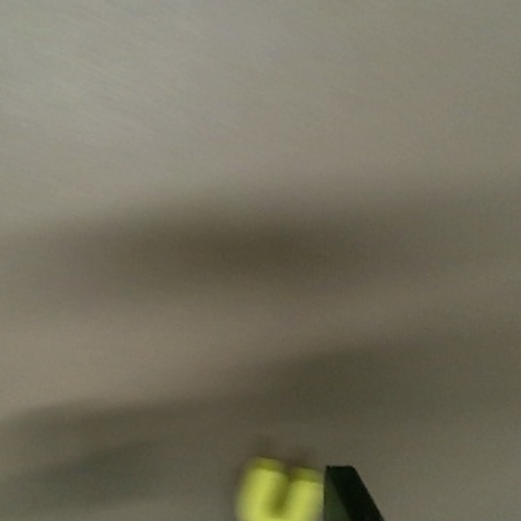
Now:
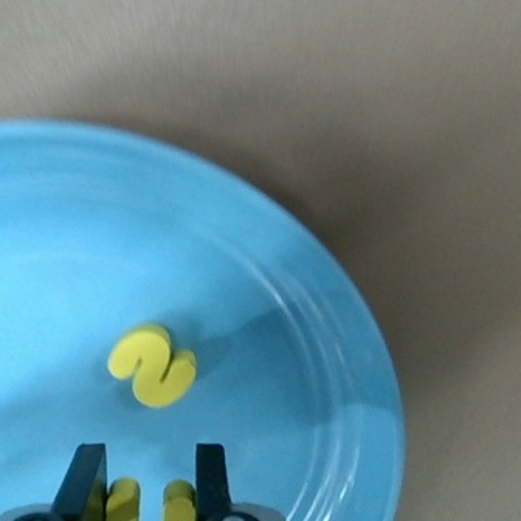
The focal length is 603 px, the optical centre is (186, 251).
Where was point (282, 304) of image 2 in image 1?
out of view
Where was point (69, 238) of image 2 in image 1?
out of view
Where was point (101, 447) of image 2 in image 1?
on the gripper
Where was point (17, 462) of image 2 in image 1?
out of view
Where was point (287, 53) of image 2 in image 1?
out of view
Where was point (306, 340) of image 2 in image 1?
out of view
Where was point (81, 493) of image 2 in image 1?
on the gripper
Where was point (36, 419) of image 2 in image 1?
out of view
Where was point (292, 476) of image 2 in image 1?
out of view
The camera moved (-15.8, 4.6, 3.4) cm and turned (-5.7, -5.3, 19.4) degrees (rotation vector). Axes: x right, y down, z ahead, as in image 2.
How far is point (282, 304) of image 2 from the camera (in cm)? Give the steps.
In image 1: out of view, so can't triangulate
Depth ≈ 17.0 cm
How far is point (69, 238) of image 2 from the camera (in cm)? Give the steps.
In image 1: out of view, so can't triangulate
Depth ≈ 17.0 cm
